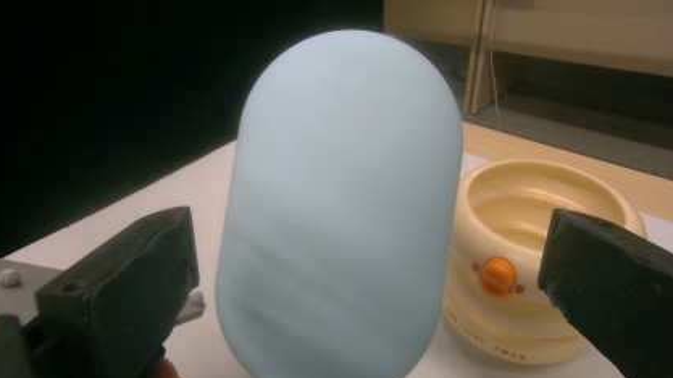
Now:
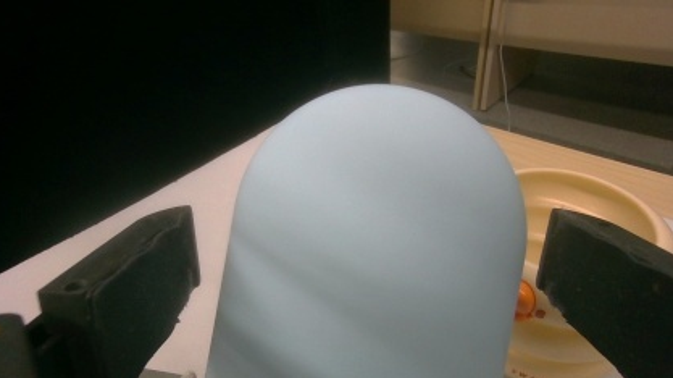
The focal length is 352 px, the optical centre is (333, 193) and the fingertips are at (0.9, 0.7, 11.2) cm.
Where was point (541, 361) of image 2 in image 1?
[521, 337]
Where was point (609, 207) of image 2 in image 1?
[584, 196]
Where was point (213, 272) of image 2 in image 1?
[210, 263]
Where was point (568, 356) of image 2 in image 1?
[545, 331]
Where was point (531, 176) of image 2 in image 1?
[514, 167]
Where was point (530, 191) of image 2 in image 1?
[513, 181]
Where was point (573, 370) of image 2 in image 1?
[549, 345]
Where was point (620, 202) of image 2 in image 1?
[594, 191]
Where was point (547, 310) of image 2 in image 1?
[528, 288]
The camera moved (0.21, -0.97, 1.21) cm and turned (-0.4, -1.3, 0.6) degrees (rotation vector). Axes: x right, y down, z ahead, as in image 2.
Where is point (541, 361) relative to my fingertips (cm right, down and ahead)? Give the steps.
Same point in image 1: (521, 337)
Lens distortion: small
Without the rotation = (521, 337) rotated by (0.4, 1.3, -0.6) degrees = (532, 334)
Shift in y = 334 - 361 = -27 px
Pixels from centre = 334 - 193 = 141 px
Depth = (focal length · move down - pixels from centre · move ahead) / shift = (352 · (-0.97) - 141 · 1.21) / (-27) = (-341.44 - 170.61) / (-27) = -512.05 / (-27) = 19.0 cm
Right of the camera = (x - centre x) · depth / focal length = (541 - 333) · 19.0 / 352 = 11.2 cm
Down from the camera = (y - centre y) · depth / focal length = (361 - 193) · 19.0 / 352 = 9.1 cm
Offset = (right, down, depth) - fingertips = (11.2, 9.1, 19.0) - (0.9, 0.7, 11.2) = (10.3, 8.4, 7.8) cm
If I closed now, would that point be between the fingertips? no
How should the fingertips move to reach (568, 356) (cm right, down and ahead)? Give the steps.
Same point in image 1: (545, 331)
Lens distortion: small
Without the rotation = (545, 331) rotated by (0.4, 1.3, -0.6) degrees = (557, 328)
Shift in y = 328 - 356 = -28 px
Pixels from centre = 328 - 193 = 135 px
Depth = (focal length · move down - pixels from centre · move ahead) / shift = (352 · (-0.97) - 135 · 1.21) / (-28) = (-341.44 - 163.35) / (-28) = -504.79 / (-28) = 18.0 cm
Right of the camera ≈ 12.2 cm
Down from the camera ≈ 8.4 cm
Offset = (right, down, depth) - fingertips = (12.2, 8.4, 18.0) - (0.9, 0.7, 11.2) = (11.3, 7.7, 6.8) cm
If I closed now, would that point be between the fingertips? no
